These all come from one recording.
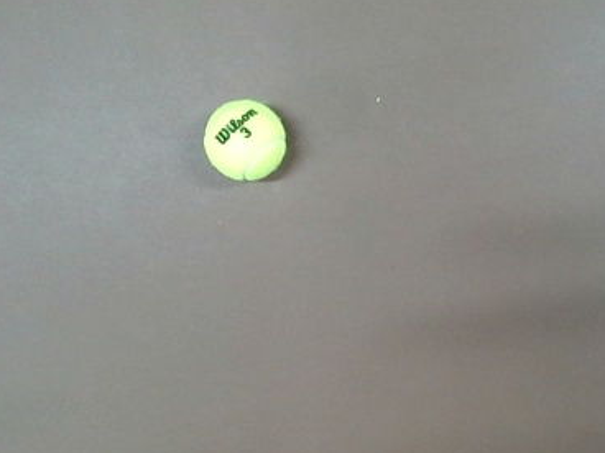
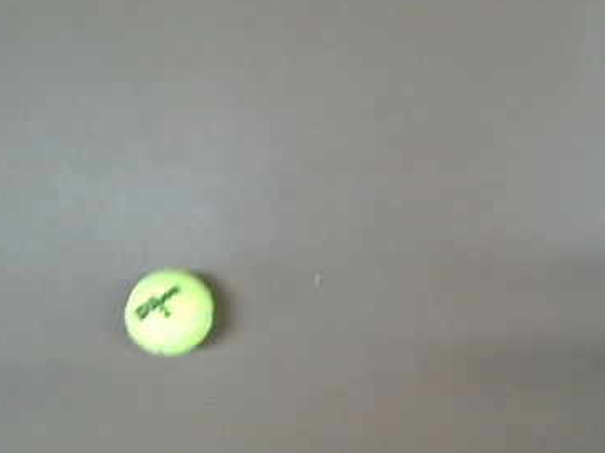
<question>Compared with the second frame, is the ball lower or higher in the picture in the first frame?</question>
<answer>higher</answer>
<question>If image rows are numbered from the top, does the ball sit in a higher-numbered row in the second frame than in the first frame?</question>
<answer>yes</answer>
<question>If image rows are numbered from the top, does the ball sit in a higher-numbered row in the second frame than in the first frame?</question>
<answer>yes</answer>
